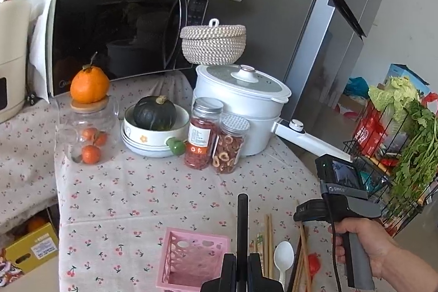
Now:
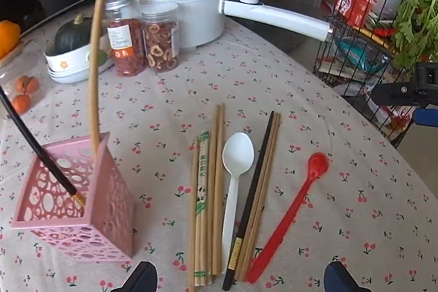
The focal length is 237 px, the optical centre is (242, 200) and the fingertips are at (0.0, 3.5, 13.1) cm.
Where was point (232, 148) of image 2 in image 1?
[280, 252]
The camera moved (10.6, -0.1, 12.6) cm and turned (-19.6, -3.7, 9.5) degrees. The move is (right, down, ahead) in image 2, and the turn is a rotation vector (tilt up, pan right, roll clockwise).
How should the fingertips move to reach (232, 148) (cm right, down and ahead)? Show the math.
Same point in image 1: (280, 252)
Lens distortion: small
Without the rotation = (280, 252) rotated by (19.6, 3.7, -9.5) degrees = (297, 162)
Parallax in x = 297 - 232 = 65 px
Pixels from centre = 297 - 242 = 55 px
Depth = (focal length * move right - pixels from centre * move ahead) / parallax = (237 * 10.6 - 55 * 12.6) / 65 = (2512.2 - 693) / 65 = 1819.2 / 65 = 28.0 cm
Right of the camera: about -1.2 cm
Down from the camera: about -6.3 cm
Offset = (right, down, depth) - fingertips = (-1.2, -6.3, 28.0) - (0.0, 3.5, 13.1) = (-1.2, -9.8, 14.9) cm
Would closing now pinch that exact spot? no
